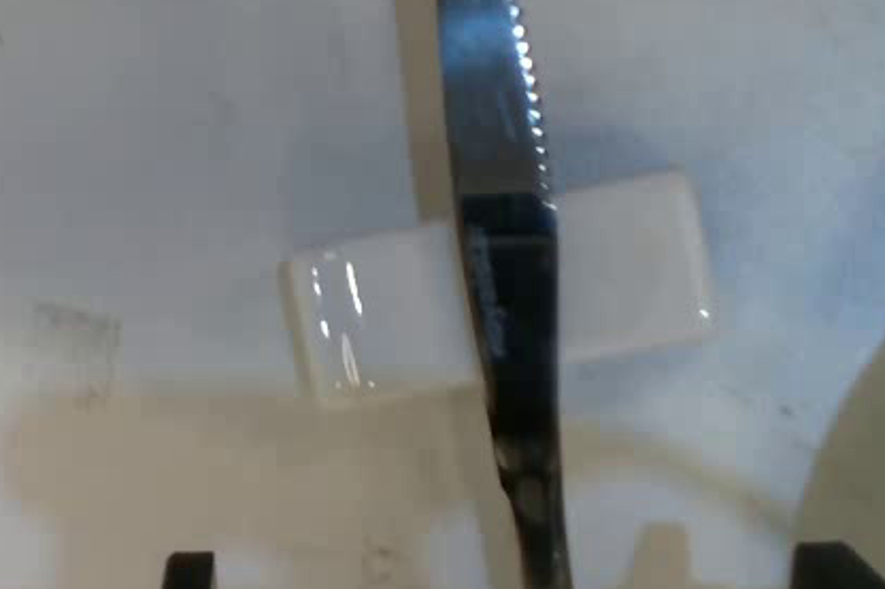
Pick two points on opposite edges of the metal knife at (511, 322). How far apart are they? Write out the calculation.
True size ≈ 1.4 cm
Endpoints: (476, 326), (558, 317)
Size in the image = √((558 - 476)² + (326 - 317)²) = 82 px
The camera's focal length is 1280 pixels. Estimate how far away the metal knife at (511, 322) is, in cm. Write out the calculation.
Distance = focal length · true size / size in the image = 1280 · 1.4 / 82 = 21.9 cm
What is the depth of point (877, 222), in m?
0.236
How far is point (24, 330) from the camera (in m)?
0.267
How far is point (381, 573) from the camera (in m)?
0.252
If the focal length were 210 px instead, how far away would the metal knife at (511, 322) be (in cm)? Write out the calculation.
Distance = focal length · true size / size in the image = 210 · 1.4 / 82 = 3.6 cm
